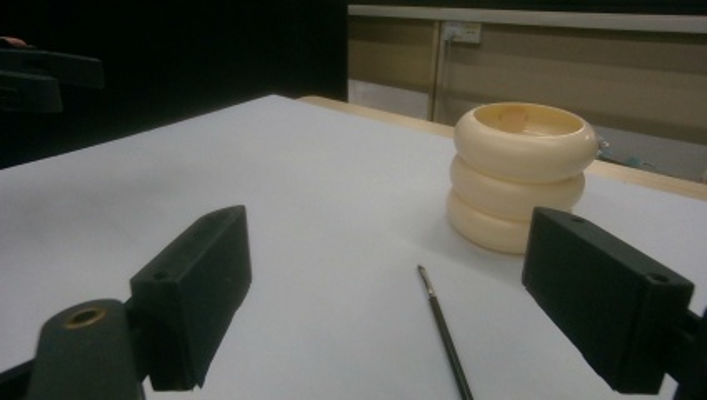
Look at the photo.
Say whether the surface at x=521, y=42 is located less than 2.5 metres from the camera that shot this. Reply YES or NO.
YES.
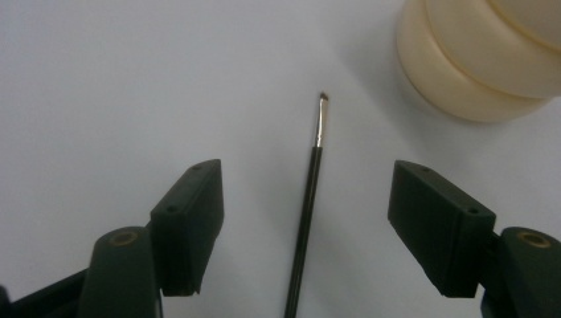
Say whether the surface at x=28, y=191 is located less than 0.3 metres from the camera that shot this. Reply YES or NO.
YES.
